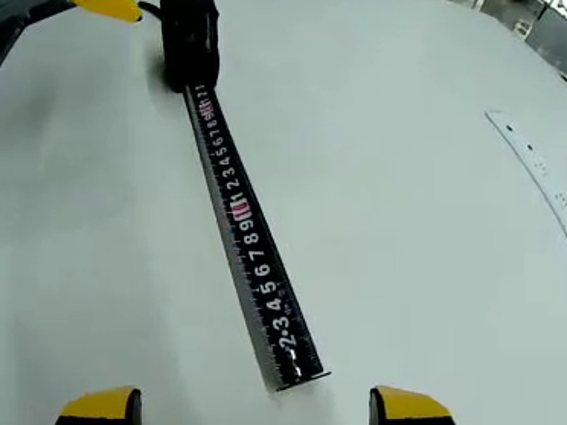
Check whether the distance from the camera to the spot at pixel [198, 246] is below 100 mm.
No
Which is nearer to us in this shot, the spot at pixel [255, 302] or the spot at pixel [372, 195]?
The spot at pixel [255, 302]
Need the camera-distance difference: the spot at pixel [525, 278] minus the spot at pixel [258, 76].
Roughly -77 mm
